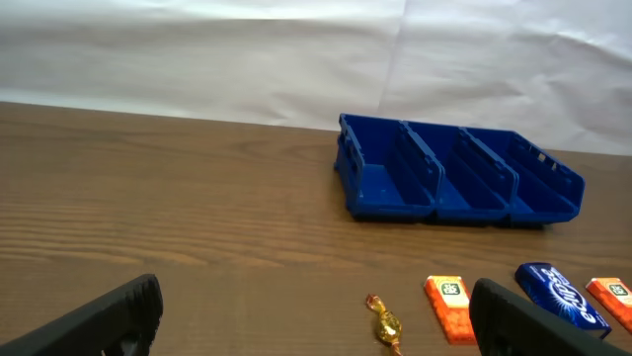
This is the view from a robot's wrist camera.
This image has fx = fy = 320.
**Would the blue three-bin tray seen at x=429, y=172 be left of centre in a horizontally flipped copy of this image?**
yes

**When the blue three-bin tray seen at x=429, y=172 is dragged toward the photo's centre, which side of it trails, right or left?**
right

